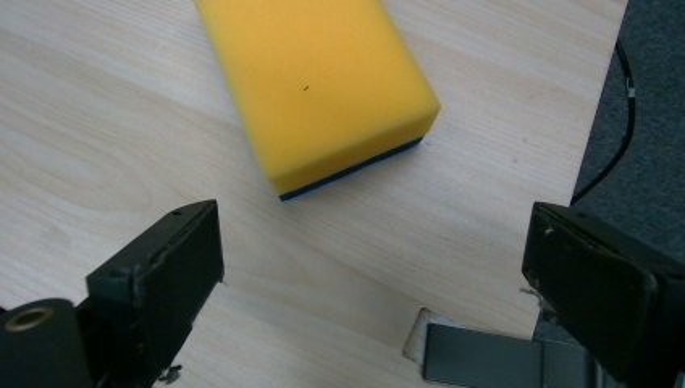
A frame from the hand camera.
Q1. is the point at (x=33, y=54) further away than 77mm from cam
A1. yep

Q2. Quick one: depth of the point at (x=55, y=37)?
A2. It's 174mm away.

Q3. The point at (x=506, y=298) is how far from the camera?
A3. Looks like 139mm.

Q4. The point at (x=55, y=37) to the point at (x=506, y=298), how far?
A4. Straight line: 242mm.

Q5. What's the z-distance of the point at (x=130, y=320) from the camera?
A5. Depth: 60mm.

